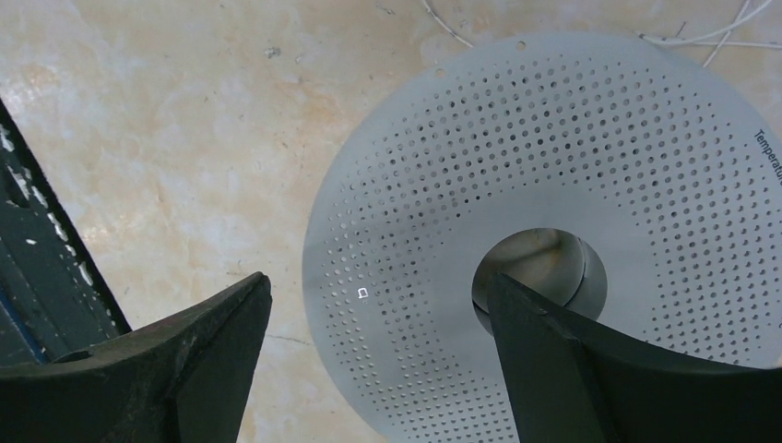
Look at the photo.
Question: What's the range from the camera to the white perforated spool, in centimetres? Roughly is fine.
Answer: 15 cm

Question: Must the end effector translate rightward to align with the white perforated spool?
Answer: Yes

